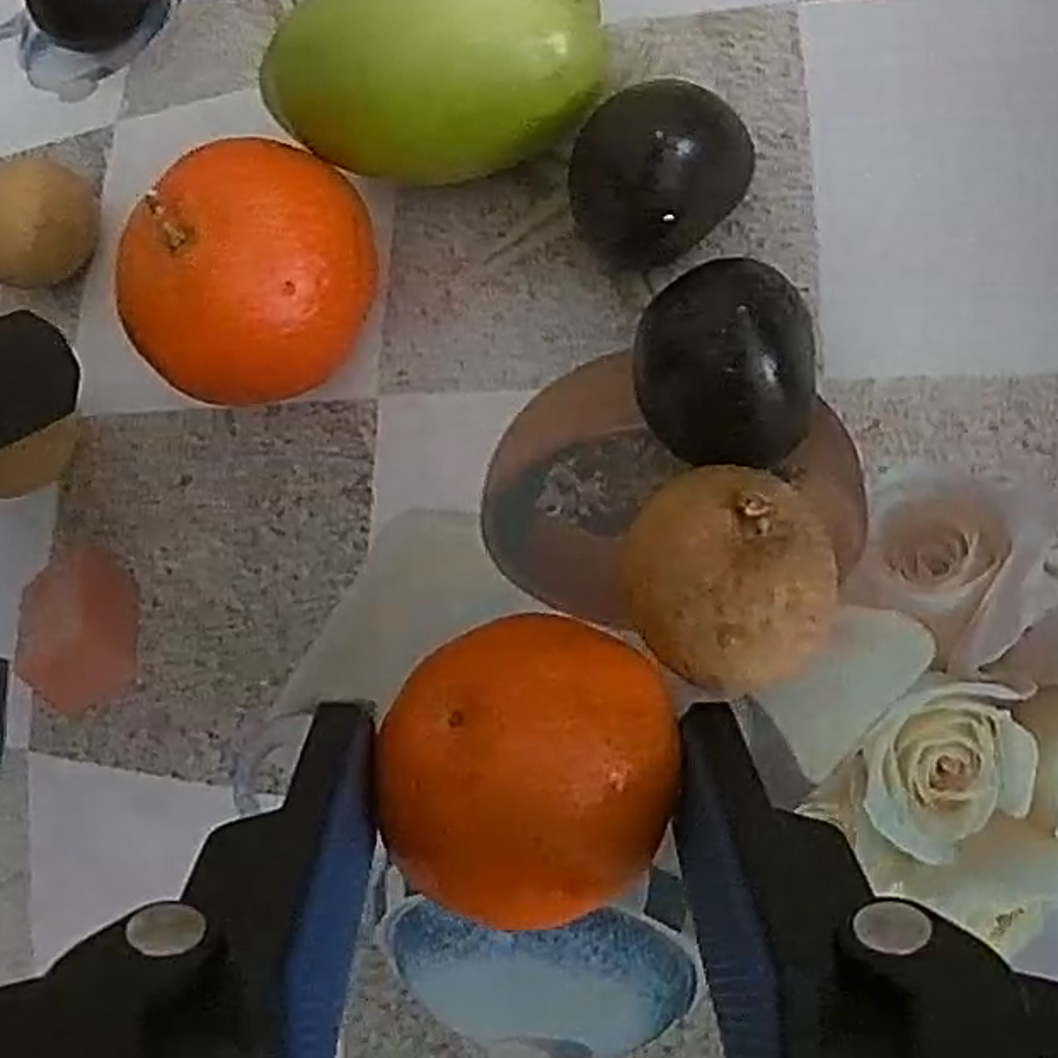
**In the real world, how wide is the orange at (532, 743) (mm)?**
Around 33 millimeters

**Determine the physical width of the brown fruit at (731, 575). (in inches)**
Around 1.0 inches

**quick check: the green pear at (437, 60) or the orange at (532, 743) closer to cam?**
The orange

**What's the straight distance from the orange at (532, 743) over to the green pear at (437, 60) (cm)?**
Around 8.6 centimeters

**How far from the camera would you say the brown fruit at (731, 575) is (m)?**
Around 0.114 meters

